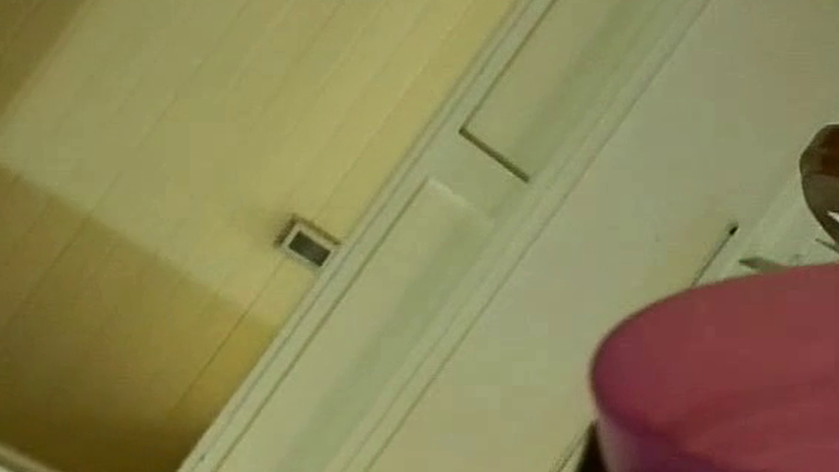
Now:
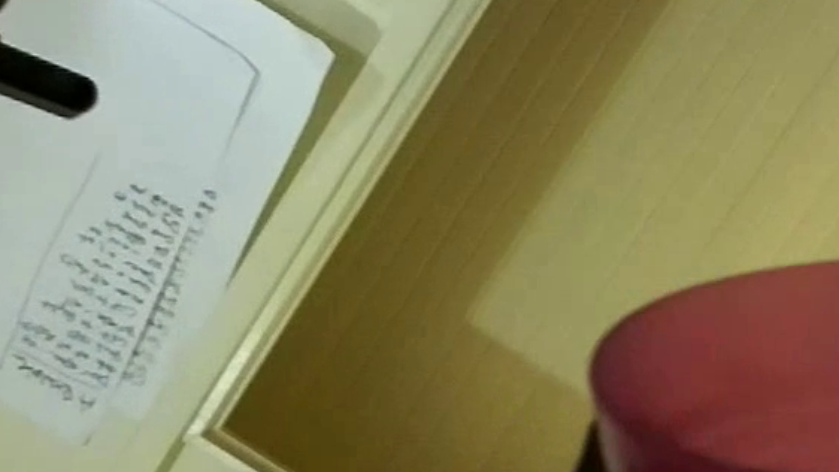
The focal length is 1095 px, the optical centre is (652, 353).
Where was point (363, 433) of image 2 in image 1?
out of view
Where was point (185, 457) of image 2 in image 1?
out of view
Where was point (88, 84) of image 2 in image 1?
out of view
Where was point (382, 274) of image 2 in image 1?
out of view
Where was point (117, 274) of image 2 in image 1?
out of view
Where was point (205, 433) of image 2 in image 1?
out of view
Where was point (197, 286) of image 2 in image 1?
out of view
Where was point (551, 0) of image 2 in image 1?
out of view
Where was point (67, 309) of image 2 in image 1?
out of view
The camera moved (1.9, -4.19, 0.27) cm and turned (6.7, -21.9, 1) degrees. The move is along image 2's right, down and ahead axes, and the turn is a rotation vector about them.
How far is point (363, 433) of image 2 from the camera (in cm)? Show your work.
Same point in image 1: out of view, so can't triangulate
Depth by eye ≈ 284.3 cm
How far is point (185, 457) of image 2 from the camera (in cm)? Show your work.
Same point in image 1: out of view, so can't triangulate
Depth by eye ≈ 197.4 cm
